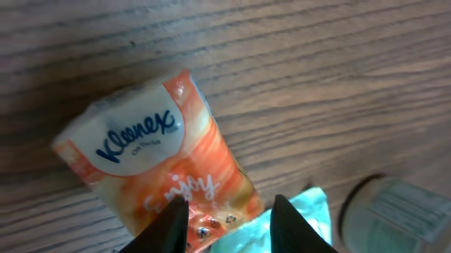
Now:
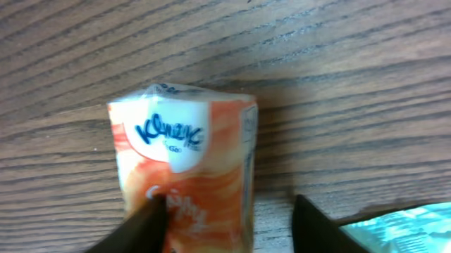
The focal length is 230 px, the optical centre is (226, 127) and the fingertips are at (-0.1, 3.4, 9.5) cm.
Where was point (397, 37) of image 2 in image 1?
[267, 91]
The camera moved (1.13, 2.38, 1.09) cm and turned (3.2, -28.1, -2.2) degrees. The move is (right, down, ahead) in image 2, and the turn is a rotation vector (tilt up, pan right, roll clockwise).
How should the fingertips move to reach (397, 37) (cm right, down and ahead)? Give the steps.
In image 1: (267, 91)
Lens distortion: small
Without the rotation = (267, 91) rotated by (-3.2, 28.1, 2.2) degrees = (408, 101)
Disparity in y = 101 - 37 = 64 px
Pixels from centre = 101 - 127 = -26 px
Depth = (focal length * move down - pixels from centre * move ahead) / disparity = (230 * 2.38 - (-26) * 1.09) / 64 = (547.4 - (-28.34)) / 64 = 575.74 / 64 = 9.0 cm
Right of the camera: about 6.8 cm
Down from the camera: about -3.6 cm
Offset = (right, down, depth) - fingertips = (6.8, -3.6, 9.0) - (-0.1, 3.4, 9.5) = (6.9, -7.0, -0.5) cm
Would closing now pinch that exact spot? no
